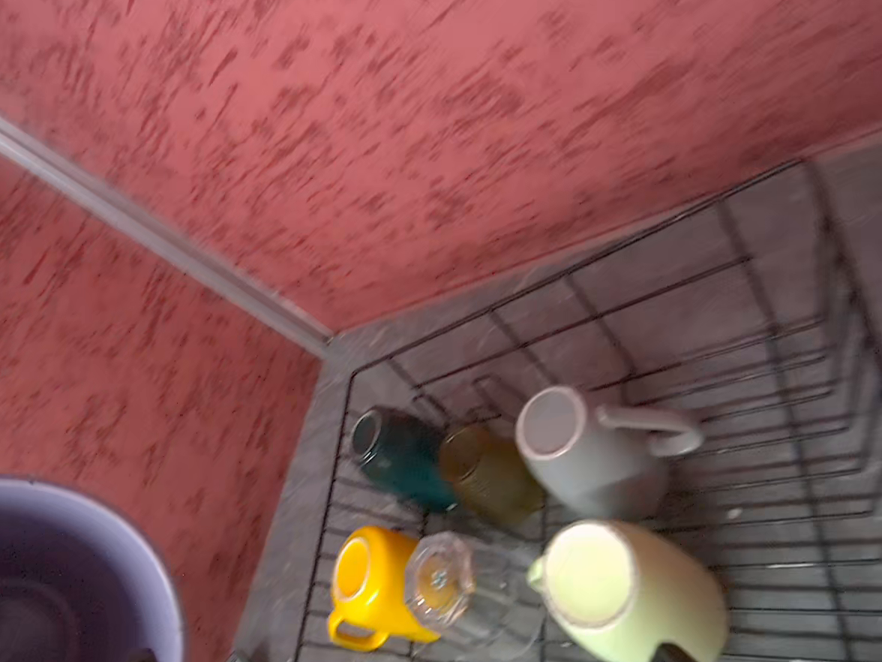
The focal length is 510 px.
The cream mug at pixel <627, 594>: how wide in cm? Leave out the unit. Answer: 7.7
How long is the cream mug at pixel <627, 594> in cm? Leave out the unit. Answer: 12.5
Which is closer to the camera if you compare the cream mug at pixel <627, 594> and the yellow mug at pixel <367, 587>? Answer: cream mug
